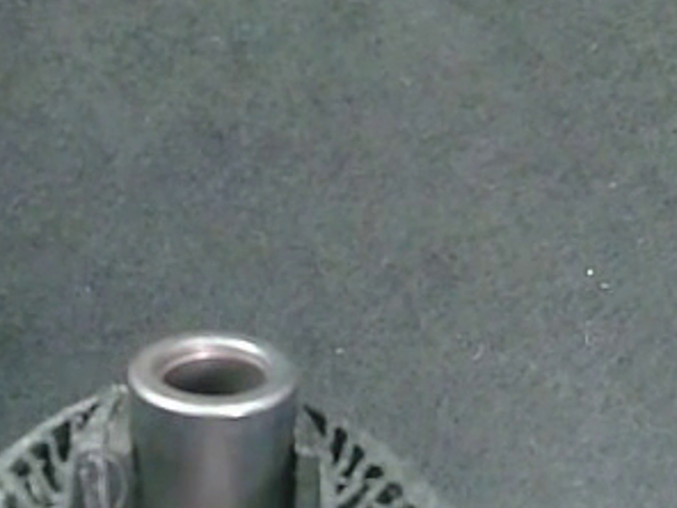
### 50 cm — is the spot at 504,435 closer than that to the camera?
Yes

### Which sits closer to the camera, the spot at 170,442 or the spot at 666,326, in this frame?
The spot at 170,442 is nearer.

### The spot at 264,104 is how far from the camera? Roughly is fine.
About 25 cm from the camera.

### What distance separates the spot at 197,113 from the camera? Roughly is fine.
It's about 25 cm away.

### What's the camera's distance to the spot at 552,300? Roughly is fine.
Roughly 24 cm.

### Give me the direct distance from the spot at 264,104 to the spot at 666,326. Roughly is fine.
approx 10 cm

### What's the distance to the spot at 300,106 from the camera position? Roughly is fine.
Looks like 25 cm.

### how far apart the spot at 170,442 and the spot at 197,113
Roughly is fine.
roughly 14 cm

